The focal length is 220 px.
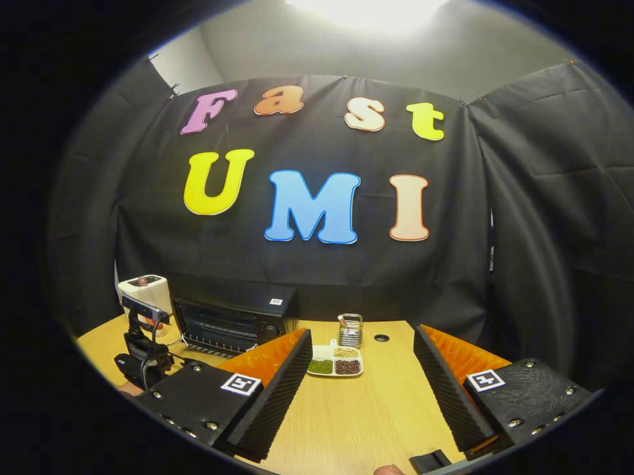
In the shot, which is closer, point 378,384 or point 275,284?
point 378,384

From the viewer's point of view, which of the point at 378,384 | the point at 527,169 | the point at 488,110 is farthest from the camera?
the point at 488,110

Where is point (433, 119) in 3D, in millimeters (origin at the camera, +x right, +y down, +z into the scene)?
(551, -702, 795)

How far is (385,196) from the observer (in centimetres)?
76.9

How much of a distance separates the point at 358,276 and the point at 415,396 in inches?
20.71

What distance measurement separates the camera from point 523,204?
518 millimetres

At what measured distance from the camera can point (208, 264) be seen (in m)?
0.821

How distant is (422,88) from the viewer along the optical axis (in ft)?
2.753

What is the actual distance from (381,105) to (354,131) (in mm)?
260

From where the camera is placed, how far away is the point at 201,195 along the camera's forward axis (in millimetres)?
808

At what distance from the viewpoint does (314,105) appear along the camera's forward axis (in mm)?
826

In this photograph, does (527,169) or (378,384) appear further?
(527,169)

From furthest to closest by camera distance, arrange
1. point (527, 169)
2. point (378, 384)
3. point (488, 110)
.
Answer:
point (488, 110) > point (527, 169) > point (378, 384)

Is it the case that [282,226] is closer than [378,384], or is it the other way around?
[378,384]

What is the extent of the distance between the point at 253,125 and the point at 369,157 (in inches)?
22.40

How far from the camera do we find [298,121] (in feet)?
2.679

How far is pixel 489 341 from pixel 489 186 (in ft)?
2.759

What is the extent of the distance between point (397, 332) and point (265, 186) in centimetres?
79.9

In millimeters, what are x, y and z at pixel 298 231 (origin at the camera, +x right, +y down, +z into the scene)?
(-71, -23, 785)

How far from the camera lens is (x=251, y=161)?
2.658 feet

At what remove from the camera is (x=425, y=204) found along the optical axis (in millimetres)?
755

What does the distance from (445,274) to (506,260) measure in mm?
281

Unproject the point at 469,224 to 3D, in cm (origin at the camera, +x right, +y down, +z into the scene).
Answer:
(63.1, -6.7, 71.8)
